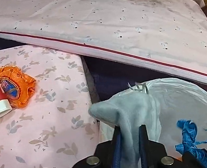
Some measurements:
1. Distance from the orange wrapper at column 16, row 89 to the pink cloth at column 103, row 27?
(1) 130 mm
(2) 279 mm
2
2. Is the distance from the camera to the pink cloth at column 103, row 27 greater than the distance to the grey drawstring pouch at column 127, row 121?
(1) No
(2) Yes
2
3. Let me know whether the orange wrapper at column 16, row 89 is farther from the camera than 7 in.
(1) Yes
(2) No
1
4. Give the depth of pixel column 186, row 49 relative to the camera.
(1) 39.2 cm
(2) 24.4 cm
1
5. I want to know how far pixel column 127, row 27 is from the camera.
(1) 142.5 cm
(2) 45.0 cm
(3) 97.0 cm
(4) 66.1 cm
2
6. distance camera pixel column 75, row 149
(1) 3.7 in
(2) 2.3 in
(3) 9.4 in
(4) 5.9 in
3
